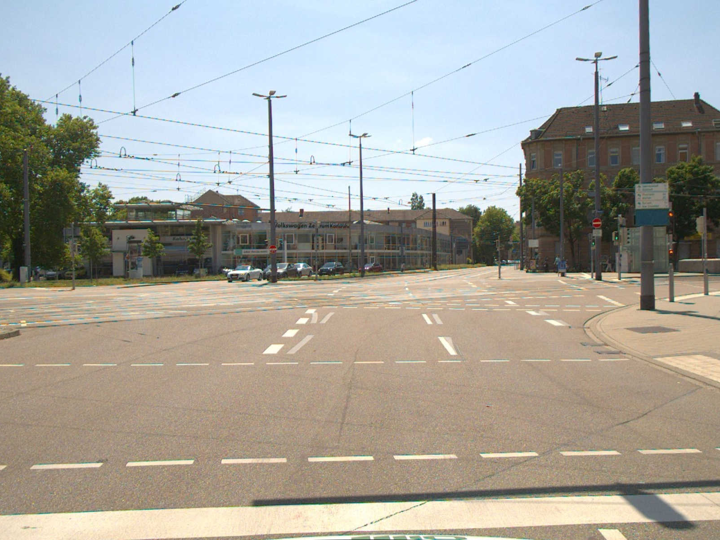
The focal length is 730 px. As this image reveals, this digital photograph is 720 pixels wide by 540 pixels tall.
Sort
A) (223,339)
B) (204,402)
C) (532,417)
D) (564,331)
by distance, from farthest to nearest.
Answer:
(564,331) > (223,339) > (204,402) > (532,417)

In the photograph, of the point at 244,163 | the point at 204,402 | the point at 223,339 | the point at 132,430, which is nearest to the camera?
the point at 132,430

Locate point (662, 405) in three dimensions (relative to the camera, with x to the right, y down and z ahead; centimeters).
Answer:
(339, 145, 811)

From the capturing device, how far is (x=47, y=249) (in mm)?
78618

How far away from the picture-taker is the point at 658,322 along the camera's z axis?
58.1ft

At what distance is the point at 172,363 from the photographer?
1165 centimetres

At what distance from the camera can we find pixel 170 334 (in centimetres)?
1624

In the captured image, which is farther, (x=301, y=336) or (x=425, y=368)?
(x=301, y=336)

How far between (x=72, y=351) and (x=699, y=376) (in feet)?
33.9

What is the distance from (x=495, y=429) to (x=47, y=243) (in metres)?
81.1

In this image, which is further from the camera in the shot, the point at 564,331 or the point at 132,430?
the point at 564,331

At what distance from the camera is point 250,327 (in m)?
17.8

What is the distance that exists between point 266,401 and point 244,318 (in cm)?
1203

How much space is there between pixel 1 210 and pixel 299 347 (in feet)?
193

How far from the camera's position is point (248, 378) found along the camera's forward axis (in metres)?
10.1

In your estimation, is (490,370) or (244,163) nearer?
(490,370)

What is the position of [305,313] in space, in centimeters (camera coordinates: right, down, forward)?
(-161, 123, 2161)

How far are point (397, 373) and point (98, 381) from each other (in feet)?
13.4

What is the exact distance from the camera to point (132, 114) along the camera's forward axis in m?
20.7

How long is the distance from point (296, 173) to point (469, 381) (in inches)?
1007

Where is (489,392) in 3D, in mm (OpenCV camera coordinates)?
(1563, 1407, 8747)

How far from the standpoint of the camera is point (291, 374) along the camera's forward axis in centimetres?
1041

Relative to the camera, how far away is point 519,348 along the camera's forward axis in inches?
532
